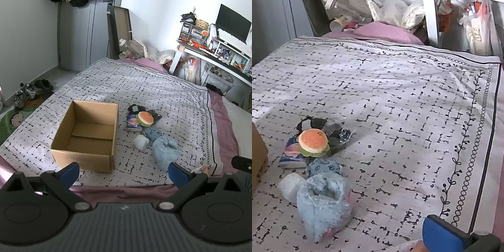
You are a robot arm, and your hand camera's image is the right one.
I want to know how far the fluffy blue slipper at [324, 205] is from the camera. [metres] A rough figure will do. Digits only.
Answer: 0.34
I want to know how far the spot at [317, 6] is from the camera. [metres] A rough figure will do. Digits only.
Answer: 1.05
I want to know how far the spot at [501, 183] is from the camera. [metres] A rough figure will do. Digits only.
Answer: 0.44
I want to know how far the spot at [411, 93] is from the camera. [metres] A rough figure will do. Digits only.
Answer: 0.64
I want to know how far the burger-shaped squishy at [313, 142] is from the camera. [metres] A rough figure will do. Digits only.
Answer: 0.46
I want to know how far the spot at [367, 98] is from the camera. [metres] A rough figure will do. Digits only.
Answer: 0.62
